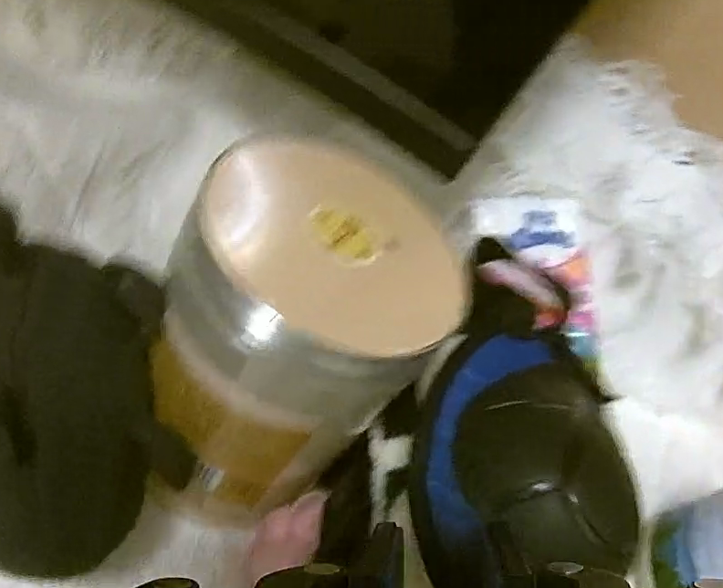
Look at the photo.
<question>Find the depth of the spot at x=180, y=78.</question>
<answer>30.3 centimeters.</answer>
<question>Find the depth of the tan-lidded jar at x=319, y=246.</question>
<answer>17.1 centimeters.</answer>
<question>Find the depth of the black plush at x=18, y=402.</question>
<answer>14.7 centimeters.</answer>
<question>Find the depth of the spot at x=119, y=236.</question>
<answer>26.8 centimeters.</answer>
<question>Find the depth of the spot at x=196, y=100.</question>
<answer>30.5 centimeters.</answer>
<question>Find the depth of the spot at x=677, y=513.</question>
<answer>27.7 centimeters.</answer>
